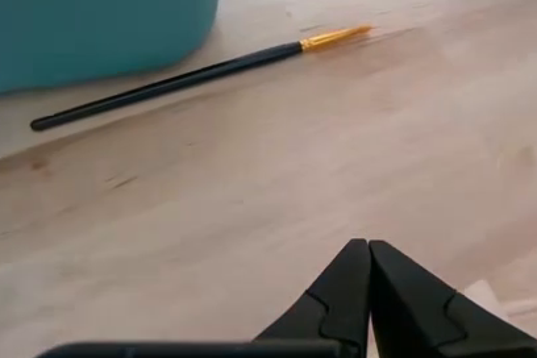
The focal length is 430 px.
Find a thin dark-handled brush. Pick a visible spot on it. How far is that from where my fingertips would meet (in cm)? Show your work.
Where the fingertips would meet: at (370, 262), depth: about 11.0 cm
Thin dark-handled brush: at (250, 61), depth: about 21.9 cm
Ahead = object depth - fingertip depth = 21.9 - 11.0 = 10.9 cm
Right of the fingertips: about -5.1 cm
Down from the fingertips: about -8.4 cm
Total distance = sqrt(ahead^2 + right^2 + down^2) = sqrt(10.9^2 + (-5.1)^2 + (-8.4)^2) = 14.7 cm
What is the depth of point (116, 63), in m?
0.189
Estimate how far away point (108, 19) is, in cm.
16.0
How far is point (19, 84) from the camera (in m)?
0.179
